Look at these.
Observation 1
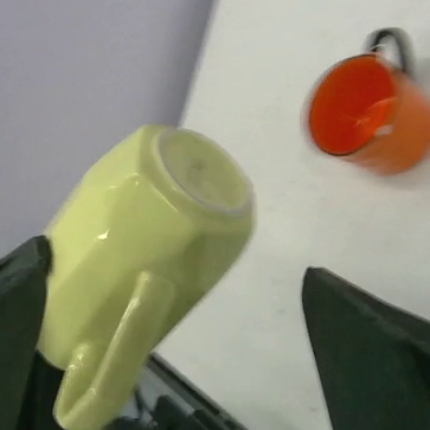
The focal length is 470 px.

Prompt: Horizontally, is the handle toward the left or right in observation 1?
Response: left

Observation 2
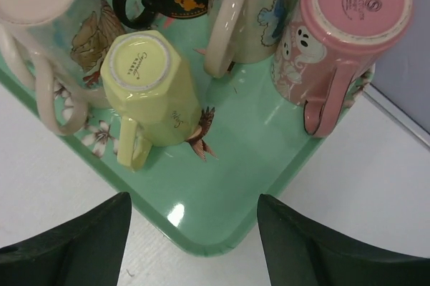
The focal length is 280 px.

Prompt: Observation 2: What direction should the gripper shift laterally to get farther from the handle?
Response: left

